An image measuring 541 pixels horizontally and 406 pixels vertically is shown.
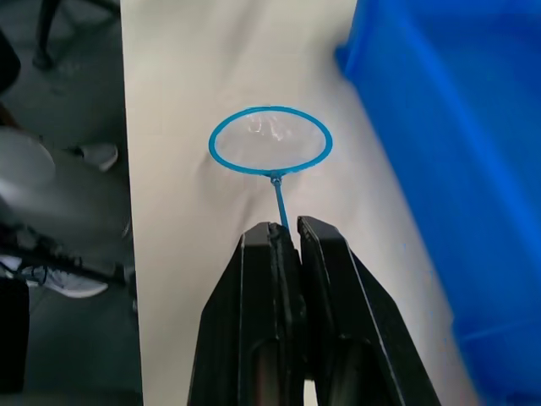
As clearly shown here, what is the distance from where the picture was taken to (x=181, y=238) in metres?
0.208

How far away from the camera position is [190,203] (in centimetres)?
21.9

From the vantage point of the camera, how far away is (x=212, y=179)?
22.6cm

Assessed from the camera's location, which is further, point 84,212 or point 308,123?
point 84,212

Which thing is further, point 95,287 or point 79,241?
point 95,287

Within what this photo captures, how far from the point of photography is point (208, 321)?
6.2 centimetres

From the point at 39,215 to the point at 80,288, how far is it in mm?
586

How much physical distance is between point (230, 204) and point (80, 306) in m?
0.820

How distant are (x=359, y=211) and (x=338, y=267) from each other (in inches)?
6.40

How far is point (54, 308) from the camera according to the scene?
2.744ft

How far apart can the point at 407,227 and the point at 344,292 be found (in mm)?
176

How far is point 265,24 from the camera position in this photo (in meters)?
0.316

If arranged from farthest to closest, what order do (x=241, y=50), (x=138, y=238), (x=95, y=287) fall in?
(x=95, y=287) → (x=241, y=50) → (x=138, y=238)

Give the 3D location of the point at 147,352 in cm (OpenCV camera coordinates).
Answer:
(-6.4, 7.9, 17.0)

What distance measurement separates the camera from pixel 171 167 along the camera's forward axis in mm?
232

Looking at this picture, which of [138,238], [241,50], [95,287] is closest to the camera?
[138,238]

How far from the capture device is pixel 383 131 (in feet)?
0.781

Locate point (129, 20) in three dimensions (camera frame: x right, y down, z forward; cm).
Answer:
(-13.3, -16.9, 30.8)

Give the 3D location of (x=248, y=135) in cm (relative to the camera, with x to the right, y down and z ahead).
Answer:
(-1.5, -4.4, 22.4)

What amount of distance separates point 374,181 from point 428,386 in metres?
0.193

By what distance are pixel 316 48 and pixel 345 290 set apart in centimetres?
28.6

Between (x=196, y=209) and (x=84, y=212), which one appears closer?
(x=196, y=209)

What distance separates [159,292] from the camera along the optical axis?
189 mm
